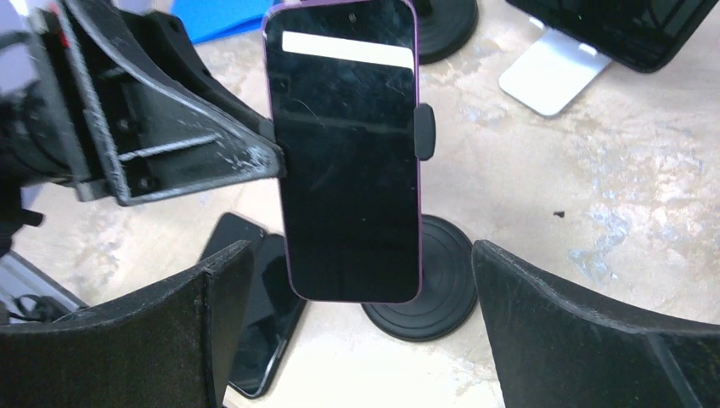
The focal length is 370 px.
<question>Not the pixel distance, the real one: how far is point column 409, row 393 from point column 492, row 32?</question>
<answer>Approximately 0.361m</answer>
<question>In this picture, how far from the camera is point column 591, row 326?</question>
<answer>Approximately 0.071m</answer>
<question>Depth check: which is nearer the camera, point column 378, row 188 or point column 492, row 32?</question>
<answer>Point column 378, row 188</answer>
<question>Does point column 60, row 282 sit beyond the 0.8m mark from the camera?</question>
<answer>No</answer>
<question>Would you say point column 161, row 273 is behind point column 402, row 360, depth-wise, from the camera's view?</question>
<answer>Yes</answer>
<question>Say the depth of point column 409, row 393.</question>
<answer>Approximately 0.306m</answer>
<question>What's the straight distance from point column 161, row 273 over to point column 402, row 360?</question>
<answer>Approximately 0.308m</answer>
